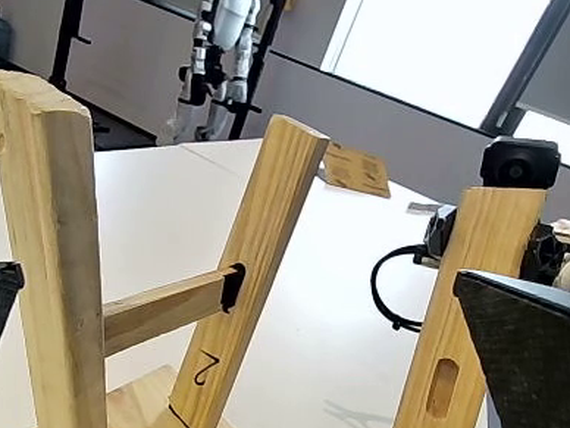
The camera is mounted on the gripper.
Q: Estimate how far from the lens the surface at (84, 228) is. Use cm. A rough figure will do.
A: 15
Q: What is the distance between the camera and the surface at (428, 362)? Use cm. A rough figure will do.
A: 23
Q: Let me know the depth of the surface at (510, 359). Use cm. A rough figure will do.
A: 8
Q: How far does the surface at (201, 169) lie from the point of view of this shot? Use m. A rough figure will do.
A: 0.85
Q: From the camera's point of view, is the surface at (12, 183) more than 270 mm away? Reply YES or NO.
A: NO.
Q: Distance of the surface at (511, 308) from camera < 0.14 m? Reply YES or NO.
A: YES.
